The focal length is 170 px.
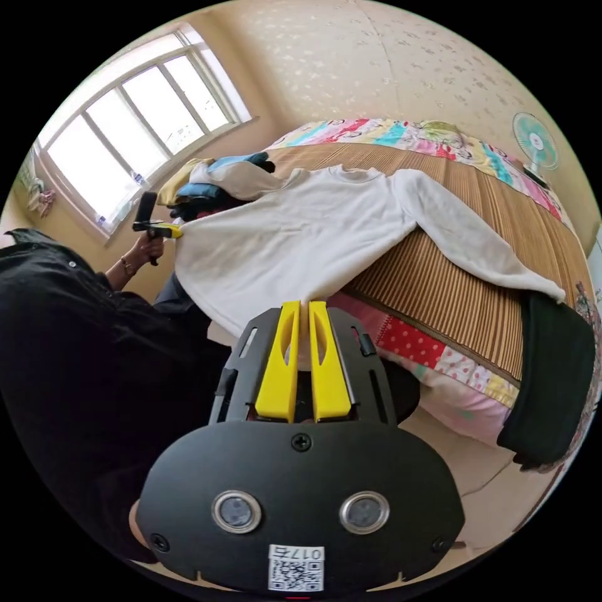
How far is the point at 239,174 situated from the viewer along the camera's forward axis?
0.491 metres

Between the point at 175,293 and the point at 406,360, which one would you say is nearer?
the point at 406,360

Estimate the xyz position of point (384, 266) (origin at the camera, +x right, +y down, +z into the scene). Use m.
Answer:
(0.171, -0.082, 0.334)

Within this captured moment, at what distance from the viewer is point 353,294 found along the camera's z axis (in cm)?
33.1

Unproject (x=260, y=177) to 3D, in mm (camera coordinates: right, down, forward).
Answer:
(-143, -454, 513)

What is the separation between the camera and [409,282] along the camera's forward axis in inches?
11.93

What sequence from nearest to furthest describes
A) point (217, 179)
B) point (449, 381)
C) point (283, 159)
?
1. point (449, 381)
2. point (217, 179)
3. point (283, 159)

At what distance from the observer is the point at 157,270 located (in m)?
1.388

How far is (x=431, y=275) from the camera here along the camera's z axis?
0.294m

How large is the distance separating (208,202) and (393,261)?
714mm

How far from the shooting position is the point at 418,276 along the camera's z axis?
0.301 m

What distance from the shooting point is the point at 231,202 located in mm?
615

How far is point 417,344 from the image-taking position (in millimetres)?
261

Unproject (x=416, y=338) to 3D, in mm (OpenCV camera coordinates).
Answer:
(199, 55, 263)

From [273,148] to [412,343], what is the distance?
152.6 cm

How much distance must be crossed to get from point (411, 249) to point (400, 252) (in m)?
0.030

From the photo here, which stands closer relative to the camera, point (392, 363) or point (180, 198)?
point (392, 363)

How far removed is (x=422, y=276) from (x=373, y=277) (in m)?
0.102

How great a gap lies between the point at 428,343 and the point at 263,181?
0.675m

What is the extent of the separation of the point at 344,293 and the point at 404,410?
25.0 cm

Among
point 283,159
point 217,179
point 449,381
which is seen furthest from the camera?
point 283,159

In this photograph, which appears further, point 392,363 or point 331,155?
point 331,155

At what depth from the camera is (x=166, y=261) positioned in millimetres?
1419
